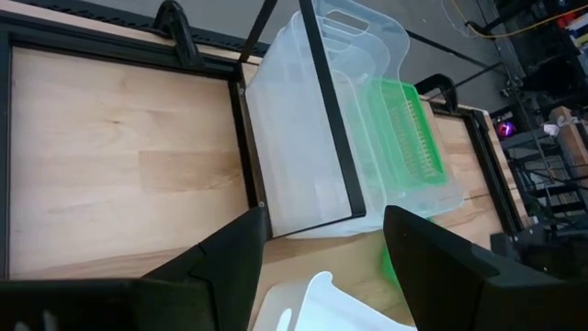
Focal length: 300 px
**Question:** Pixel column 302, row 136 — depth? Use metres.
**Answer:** 0.225

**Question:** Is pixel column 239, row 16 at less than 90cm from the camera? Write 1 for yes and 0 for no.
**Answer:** 0

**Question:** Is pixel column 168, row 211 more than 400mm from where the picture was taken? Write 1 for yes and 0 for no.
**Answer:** 0

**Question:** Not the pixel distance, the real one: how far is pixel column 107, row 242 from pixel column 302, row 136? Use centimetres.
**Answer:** 18.5

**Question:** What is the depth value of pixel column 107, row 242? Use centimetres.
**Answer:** 24.7

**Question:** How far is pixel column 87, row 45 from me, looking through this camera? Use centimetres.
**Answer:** 27.3

